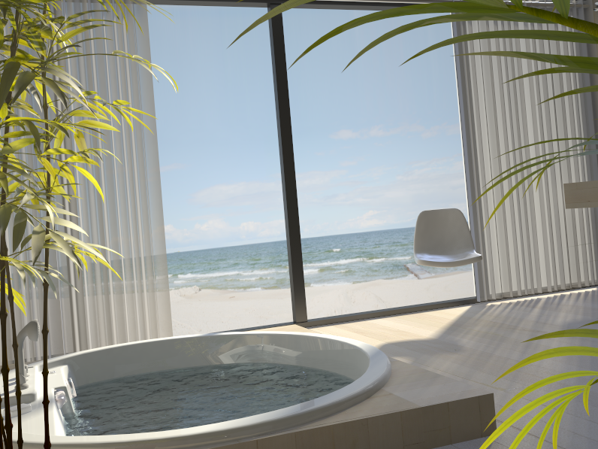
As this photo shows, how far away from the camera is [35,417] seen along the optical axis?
214 centimetres

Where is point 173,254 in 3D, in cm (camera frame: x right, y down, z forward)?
(-270, 64, 1415)

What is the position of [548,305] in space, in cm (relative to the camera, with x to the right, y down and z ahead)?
(159, 52, 436)

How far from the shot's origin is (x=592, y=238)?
4.92 m

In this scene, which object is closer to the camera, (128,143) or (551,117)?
(128,143)

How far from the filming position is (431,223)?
167 inches

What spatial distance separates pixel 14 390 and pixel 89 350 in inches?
27.2

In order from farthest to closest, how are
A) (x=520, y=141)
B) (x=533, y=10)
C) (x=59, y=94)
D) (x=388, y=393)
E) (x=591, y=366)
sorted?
1. (x=520, y=141)
2. (x=591, y=366)
3. (x=388, y=393)
4. (x=59, y=94)
5. (x=533, y=10)

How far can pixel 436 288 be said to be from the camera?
15.1 meters

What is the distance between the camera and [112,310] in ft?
11.9

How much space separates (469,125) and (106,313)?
265 centimetres

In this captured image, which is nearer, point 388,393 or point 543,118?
point 388,393

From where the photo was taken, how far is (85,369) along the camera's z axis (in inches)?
119

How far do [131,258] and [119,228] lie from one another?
181 mm

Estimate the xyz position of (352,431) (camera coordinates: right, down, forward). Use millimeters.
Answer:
(149, 578, 1890)

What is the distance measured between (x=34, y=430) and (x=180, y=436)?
0.55 m

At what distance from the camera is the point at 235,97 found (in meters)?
14.5

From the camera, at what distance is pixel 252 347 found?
322cm

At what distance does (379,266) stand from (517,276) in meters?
10.4

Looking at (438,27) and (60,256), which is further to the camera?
(438,27)

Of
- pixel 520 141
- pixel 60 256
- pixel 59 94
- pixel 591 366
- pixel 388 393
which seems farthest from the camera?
pixel 520 141

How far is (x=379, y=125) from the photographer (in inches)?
590

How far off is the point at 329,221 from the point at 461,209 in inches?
117
